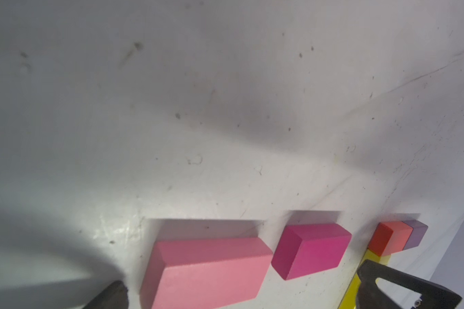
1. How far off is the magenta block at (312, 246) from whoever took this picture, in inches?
6 in.
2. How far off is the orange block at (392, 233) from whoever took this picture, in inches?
9 in.
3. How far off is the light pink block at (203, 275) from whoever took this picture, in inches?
4 in.
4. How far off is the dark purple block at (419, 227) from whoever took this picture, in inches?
11 in.
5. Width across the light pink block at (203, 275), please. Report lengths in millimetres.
32 mm.
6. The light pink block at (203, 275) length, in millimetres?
63 mm.
